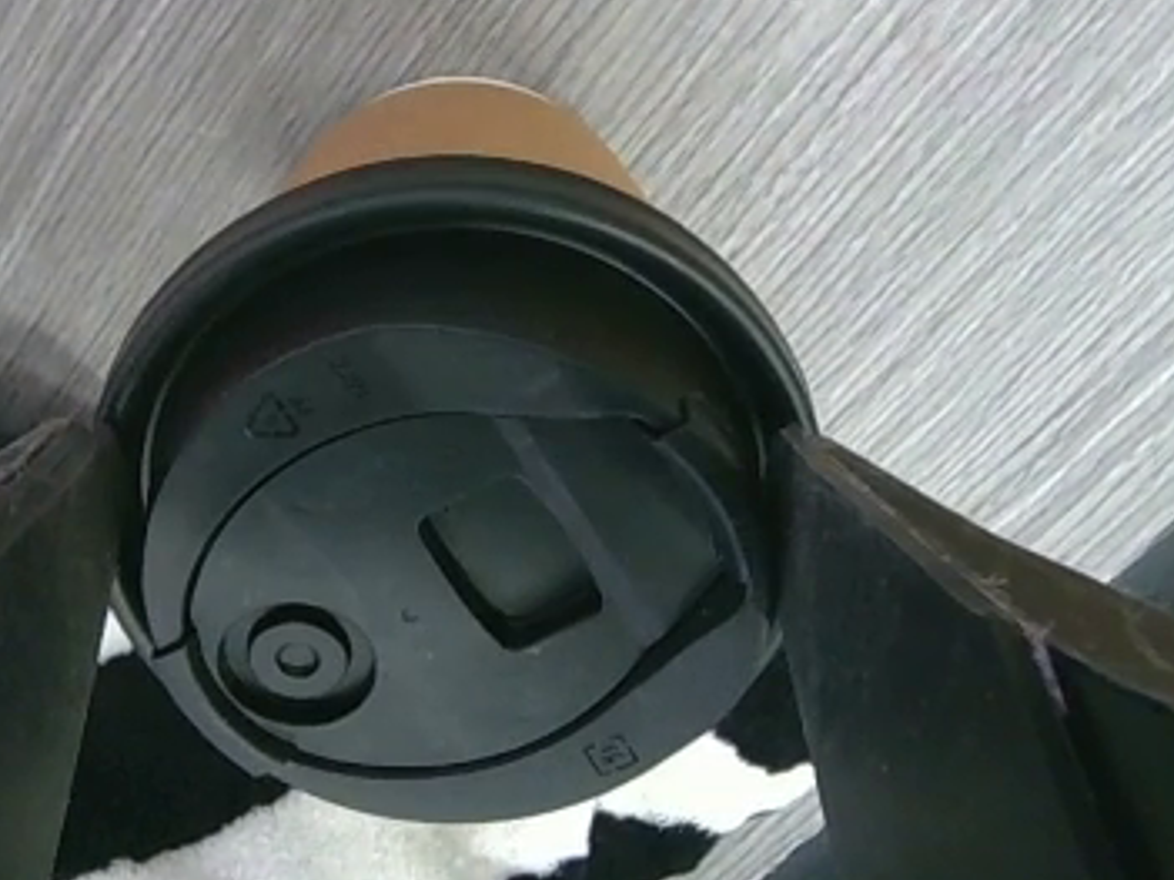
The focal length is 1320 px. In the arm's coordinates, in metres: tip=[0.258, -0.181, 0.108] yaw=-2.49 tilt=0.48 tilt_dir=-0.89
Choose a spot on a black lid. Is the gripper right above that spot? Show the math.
Black lid: at (449, 409)
Spot straight below the gripper: (441, 452)
Gap right in the picture ≈ 0.001 m
Gap up in the picture ≈ 0.011 m
Picture right, in the arm's axes = (cos(yaw), sin(yaw)) = (cos(-2.49), sin(-2.49)) = (-0.795, -0.606)
Picture up, in the arm's axes = (-sin(yaw), cos(yaw)) = (0.606, -0.795)
Move = gap right · picture right + gap up · picture up = 0.001 · (-0.795, -0.606) + 0.011 · (0.606, -0.795) = (0.006, -0.009) m
New position = tip + move = (0.258, -0.181) + (0.006, -0.009) = (0.264, -0.190) m
Distance to move = √(0.006² + (-0.009)²) = 0.011 m
Lined up (within 0.02 m)? 0.011 < 0.02, so yes
